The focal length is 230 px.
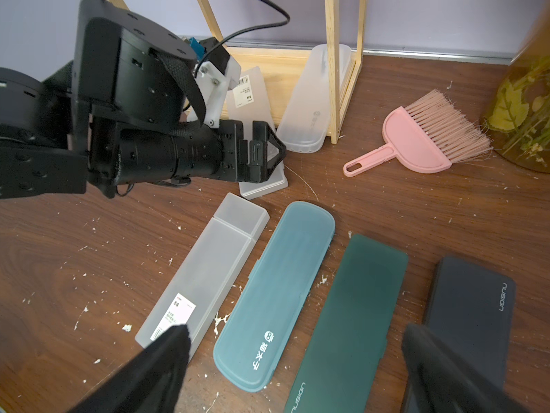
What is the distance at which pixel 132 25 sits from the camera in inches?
6.90

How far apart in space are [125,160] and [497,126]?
0.454 m

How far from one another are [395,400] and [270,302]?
15.9cm

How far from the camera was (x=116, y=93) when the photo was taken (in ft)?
0.604

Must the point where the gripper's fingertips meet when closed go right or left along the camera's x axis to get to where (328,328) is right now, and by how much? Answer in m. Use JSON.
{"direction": "right", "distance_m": 0.055}

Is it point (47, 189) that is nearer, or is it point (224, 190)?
point (47, 189)

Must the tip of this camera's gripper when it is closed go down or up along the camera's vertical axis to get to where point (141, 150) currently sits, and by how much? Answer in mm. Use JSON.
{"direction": "up", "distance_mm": 98}

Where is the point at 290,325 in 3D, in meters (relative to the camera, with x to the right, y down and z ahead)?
(0.019, 0.131, 0.272)

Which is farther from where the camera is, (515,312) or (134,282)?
(134,282)

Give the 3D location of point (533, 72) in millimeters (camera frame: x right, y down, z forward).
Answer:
(293, -142, 246)

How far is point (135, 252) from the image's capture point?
39.0 cm

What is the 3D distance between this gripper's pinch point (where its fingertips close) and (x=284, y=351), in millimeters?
211

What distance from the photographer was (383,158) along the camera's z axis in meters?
0.342

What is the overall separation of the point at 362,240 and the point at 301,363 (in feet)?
0.490

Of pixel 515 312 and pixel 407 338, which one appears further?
pixel 515 312

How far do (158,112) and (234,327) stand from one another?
9.19 inches

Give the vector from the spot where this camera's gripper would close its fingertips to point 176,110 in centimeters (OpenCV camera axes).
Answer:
(-9.2, -12.9, 11.4)

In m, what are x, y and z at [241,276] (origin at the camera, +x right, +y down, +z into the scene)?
(-0.047, 0.093, 0.331)

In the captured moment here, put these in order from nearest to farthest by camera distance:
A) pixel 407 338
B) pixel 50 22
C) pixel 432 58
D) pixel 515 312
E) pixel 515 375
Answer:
pixel 407 338, pixel 515 375, pixel 515 312, pixel 432 58, pixel 50 22

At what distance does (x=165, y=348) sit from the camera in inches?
3.33

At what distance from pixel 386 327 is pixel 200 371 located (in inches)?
8.91

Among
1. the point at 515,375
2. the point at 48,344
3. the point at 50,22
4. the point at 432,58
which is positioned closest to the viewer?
the point at 515,375

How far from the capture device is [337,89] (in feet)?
1.023

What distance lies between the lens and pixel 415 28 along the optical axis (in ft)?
1.355

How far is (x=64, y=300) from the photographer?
0.382 metres

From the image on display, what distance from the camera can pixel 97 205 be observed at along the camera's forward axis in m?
0.460

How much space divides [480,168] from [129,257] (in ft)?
1.788
